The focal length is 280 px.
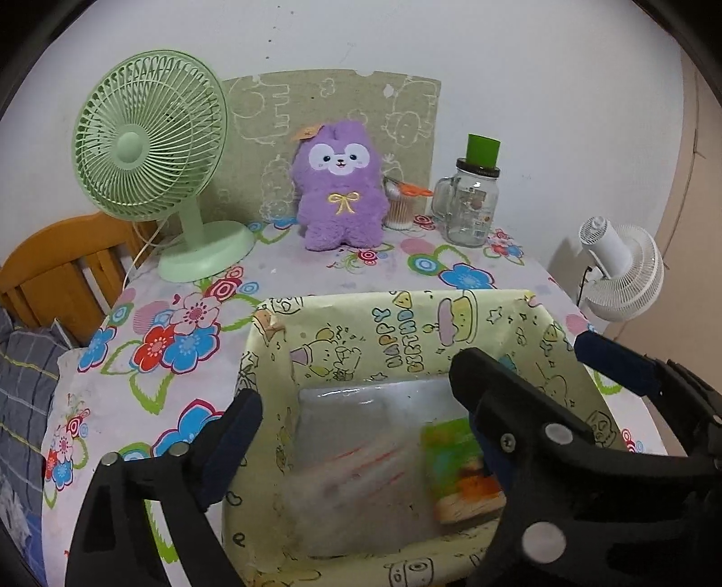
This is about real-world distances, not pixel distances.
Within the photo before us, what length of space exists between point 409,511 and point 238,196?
0.530 m

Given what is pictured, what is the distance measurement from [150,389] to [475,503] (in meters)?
0.290

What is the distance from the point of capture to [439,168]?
0.473 m

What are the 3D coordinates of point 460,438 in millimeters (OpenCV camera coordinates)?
(65, 82, 165)

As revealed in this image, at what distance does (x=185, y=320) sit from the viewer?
0.280 m

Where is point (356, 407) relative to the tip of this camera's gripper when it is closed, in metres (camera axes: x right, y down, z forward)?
(-0.005, 0.036, 0.075)

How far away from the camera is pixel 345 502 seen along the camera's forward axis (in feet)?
0.491

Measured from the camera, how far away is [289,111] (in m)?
0.362

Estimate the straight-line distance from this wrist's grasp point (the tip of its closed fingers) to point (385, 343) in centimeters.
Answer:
6.0

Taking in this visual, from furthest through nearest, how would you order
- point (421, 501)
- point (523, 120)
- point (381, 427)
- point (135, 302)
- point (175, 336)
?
point (523, 120), point (135, 302), point (175, 336), point (381, 427), point (421, 501)

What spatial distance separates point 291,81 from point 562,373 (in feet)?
1.713

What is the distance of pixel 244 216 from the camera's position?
1.562 feet

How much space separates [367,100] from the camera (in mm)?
370

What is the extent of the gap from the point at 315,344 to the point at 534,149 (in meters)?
0.624

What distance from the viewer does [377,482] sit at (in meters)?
0.161

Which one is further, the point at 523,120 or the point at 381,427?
the point at 523,120

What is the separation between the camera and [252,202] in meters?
0.461

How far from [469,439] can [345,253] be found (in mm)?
307

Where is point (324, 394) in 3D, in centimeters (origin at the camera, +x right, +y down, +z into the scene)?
(-3.1, 6.2, 21.2)

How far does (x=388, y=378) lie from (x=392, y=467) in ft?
0.226

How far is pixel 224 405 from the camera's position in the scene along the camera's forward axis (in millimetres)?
208

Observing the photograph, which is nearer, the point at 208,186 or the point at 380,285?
the point at 380,285

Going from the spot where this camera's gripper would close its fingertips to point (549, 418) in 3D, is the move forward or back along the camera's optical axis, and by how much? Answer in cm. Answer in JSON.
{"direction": "back", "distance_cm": 8.1}

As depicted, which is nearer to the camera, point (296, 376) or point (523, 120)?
point (296, 376)

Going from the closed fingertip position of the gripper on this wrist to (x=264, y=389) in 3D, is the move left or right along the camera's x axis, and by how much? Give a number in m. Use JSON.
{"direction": "left", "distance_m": 0.052}

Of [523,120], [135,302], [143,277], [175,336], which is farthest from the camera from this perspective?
[523,120]

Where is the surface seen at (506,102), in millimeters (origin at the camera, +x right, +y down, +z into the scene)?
(285, -425, 376)
